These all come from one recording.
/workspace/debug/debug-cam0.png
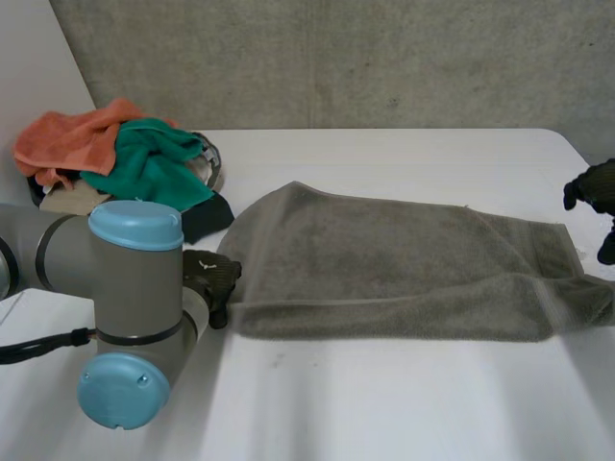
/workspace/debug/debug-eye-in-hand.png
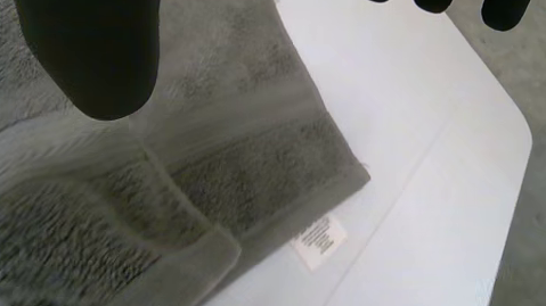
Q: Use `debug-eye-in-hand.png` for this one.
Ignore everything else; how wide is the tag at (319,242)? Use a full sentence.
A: The real-world width of the tag at (319,242) is close to 23 mm.
